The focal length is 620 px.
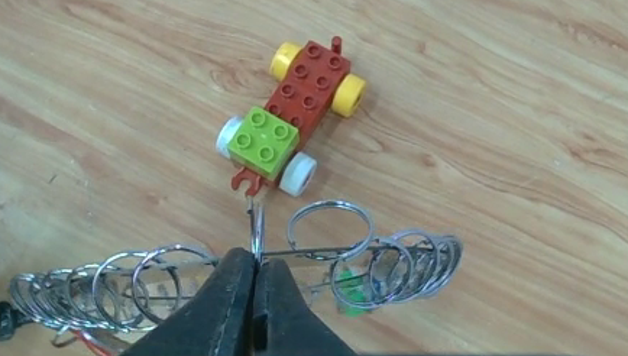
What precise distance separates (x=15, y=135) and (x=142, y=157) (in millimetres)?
93

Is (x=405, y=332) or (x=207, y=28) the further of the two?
(x=207, y=28)

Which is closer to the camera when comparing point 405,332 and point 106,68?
point 405,332

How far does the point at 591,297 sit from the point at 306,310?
33.7cm

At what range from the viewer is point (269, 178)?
37.9 centimetres

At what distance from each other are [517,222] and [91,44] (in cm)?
31.9

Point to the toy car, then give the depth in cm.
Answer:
[294,109], 39.5 cm

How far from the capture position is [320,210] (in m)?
0.405

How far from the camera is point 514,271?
39.4 cm

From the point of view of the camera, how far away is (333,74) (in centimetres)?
40.2

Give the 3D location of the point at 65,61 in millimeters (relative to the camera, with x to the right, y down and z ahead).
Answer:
(-179, -84, 438)

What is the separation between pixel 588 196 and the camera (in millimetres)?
408

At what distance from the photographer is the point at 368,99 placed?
429 millimetres

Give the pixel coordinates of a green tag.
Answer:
(348,290)

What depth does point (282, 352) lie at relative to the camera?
0.280ft

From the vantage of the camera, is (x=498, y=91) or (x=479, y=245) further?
(x=498, y=91)

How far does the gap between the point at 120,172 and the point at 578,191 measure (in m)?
0.301

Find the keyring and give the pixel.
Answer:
(109, 287)

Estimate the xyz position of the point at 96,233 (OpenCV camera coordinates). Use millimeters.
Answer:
(-143, 37, 401)

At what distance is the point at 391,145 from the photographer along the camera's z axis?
1.373 feet
